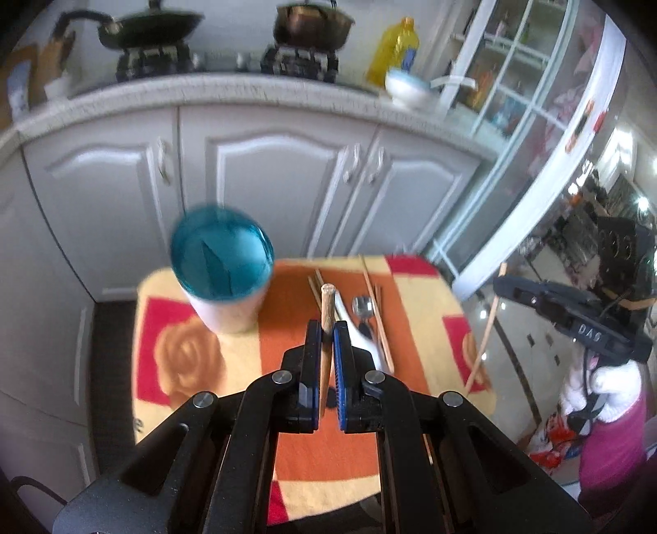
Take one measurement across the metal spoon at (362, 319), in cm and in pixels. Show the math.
Actual span ≈ 6.5 cm
Edges: (362, 295), (362, 334)
Span in pixels = 334 - 295 = 39 px
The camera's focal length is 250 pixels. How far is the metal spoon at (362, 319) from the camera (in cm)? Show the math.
Distance from the camera = focal length × actual span / span in pixels = 250 × 6.5 / 39 = 41.7 cm
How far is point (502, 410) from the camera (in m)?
0.899
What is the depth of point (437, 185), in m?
0.739
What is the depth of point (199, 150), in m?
0.443
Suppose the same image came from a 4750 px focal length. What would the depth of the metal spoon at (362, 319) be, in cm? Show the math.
Distance from the camera = focal length × actual span / span in pixels = 4750 × 6.5 / 39 = 791.7 cm
